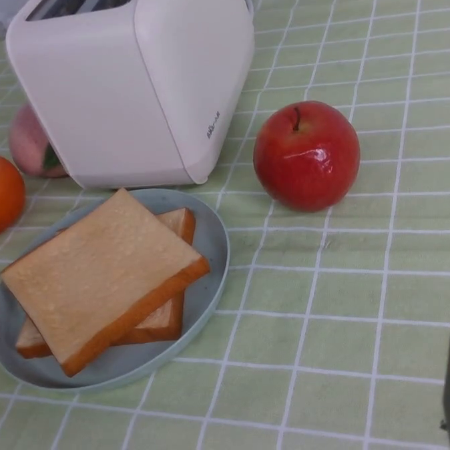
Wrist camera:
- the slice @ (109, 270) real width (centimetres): 11
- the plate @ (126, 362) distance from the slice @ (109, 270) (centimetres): 7
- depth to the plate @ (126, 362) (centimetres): 41
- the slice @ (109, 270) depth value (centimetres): 43
